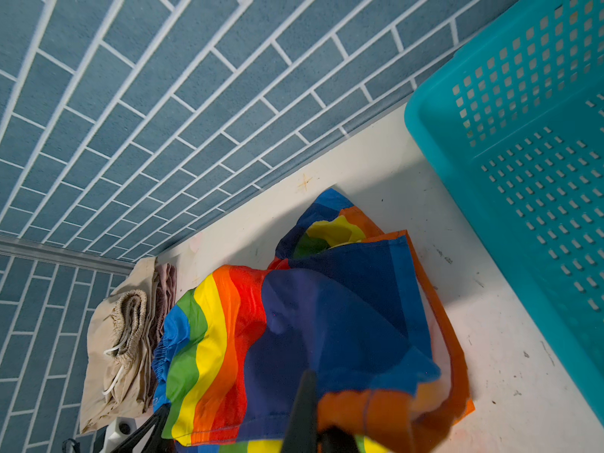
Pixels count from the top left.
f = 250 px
What is the distance between the camera and pixel (459, 241)?
(1) 0.276 m
(2) 0.192 m
Answer:
1
Is it the case that pixel (159, 142) is closer to the camera than pixel (370, 23)?
(1) No
(2) Yes
Answer:
1
quick check: pixel (578, 160) or pixel (181, 195) closer to cam?
(1) pixel (181, 195)
(2) pixel (578, 160)
Answer:
2
For this image, determine the depth of pixel (461, 96).
(1) 0.243 m
(2) 0.447 m
(3) 0.132 m
(4) 0.072 m
Answer:
1
Along the viewing direction, how far away is pixel (487, 362)?
(1) 0.490 m
(2) 0.228 m
(3) 1.050 m
Answer:
2
Between pixel (578, 160) and pixel (487, 362), what's the distance?
(1) 0.724 m
(2) 0.383 m
(3) 0.202 m
Answer:
3
